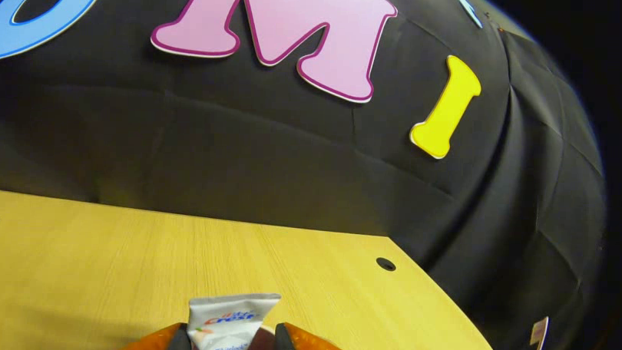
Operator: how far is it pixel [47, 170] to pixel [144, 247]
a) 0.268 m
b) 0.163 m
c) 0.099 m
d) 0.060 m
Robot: a) 0.268 m
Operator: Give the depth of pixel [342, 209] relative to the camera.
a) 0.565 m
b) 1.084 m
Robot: a) 0.565 m
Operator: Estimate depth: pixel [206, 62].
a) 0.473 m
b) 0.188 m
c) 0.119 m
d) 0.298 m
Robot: d) 0.298 m
